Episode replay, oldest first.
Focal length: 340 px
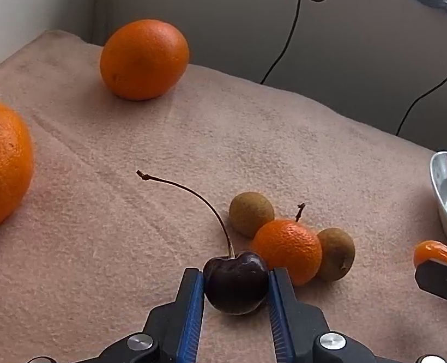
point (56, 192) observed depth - 17.2 cm
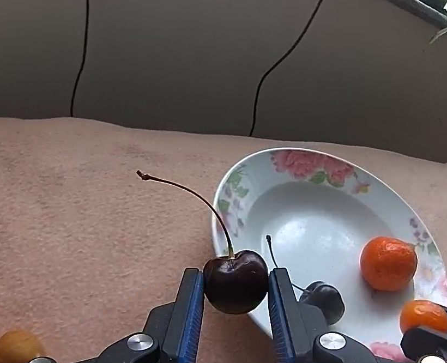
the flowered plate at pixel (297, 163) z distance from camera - 25.4 cm
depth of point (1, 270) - 15.2 cm
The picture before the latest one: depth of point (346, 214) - 22.8 cm
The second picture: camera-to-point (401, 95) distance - 49.5 cm
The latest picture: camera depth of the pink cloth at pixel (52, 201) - 19.8 cm
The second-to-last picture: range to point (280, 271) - 11.3 cm
